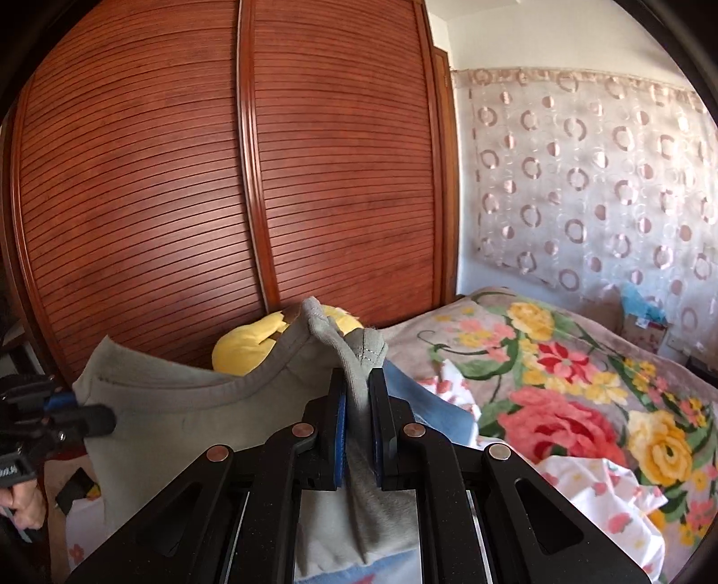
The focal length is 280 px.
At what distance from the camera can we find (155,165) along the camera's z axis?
0.514m

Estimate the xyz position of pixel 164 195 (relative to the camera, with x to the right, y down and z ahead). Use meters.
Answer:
(-0.503, -0.290, 0.557)

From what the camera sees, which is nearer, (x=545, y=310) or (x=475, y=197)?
(x=545, y=310)

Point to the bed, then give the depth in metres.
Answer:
(561, 382), 0.660 metres

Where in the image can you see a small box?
(646,326)

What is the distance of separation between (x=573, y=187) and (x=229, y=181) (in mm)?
1818

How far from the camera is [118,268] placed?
53.2cm

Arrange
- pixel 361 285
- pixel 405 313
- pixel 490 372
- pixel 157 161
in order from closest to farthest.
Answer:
pixel 157 161 → pixel 490 372 → pixel 361 285 → pixel 405 313

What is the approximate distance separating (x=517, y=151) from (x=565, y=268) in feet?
2.774

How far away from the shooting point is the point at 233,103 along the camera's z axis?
56.7 centimetres

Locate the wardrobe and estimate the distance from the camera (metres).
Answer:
(225,180), 0.644 metres

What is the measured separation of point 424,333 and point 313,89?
87.2 centimetres

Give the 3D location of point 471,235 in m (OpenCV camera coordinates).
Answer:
(0.889, -0.567, 2.043)

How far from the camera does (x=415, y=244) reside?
1.100 m

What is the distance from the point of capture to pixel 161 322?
65.0 cm

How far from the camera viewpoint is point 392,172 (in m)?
0.925

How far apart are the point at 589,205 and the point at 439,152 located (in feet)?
3.545

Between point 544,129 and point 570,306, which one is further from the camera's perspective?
point 570,306

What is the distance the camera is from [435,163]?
1.023 metres

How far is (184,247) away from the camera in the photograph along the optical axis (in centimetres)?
63.8
